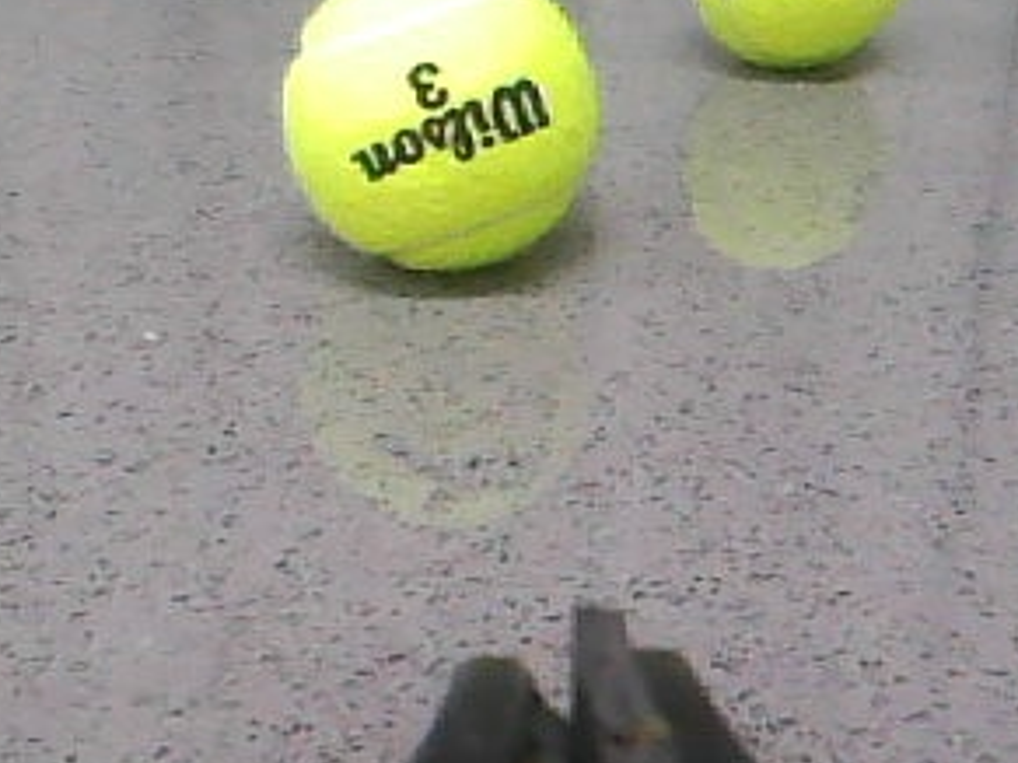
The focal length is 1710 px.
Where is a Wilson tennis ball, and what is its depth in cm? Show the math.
Position in the image: (439, 96)
Edges: (285, 110), (599, 110)
Apparent span = 599 - 285 = 314 px
True span: about 6.9 cm
Distance from the camera = focal length * true span / apparent span = 1710 * 6.9 / 314 = 37.6 cm
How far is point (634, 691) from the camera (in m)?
0.11
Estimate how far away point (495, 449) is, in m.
0.32
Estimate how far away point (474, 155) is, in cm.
36.2
